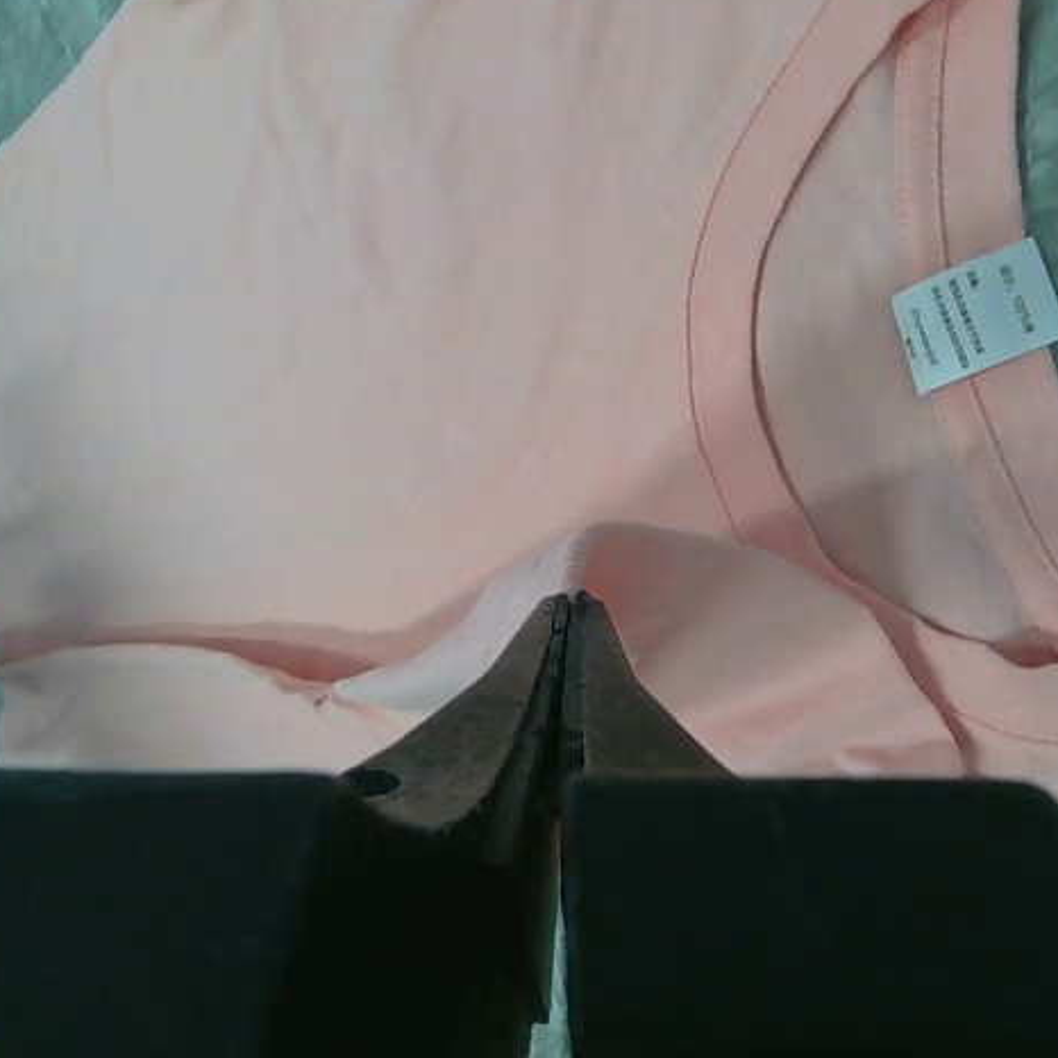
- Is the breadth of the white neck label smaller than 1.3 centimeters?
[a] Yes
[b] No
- b
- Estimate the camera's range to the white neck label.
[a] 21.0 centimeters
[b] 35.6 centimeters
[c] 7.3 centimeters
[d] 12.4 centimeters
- a
